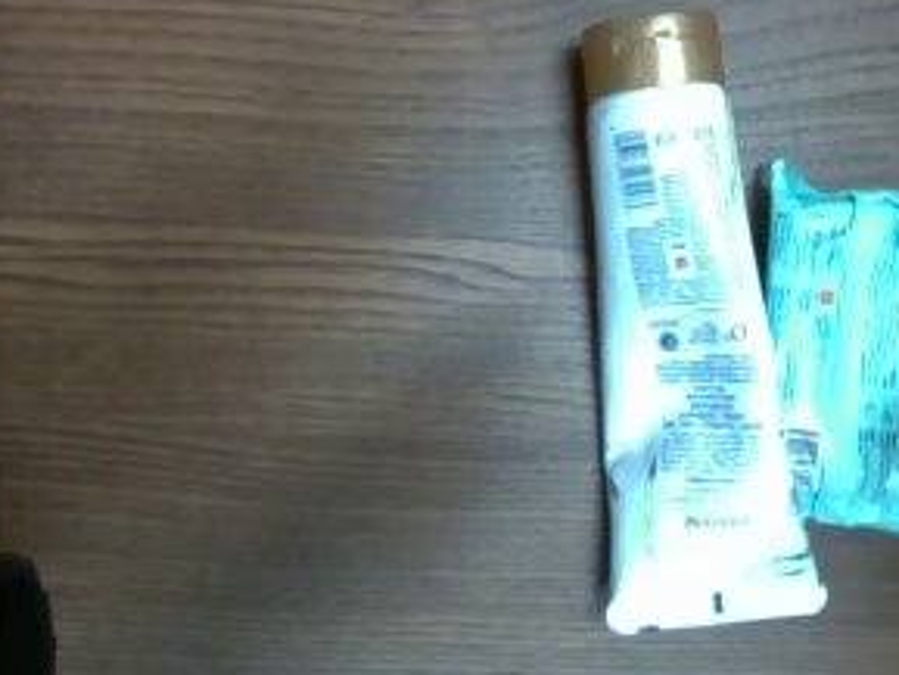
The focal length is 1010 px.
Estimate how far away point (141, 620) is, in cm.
34.9
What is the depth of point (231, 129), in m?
0.36
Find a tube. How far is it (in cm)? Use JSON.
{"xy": [685, 359], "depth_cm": 33.9}
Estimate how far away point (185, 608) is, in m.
0.35
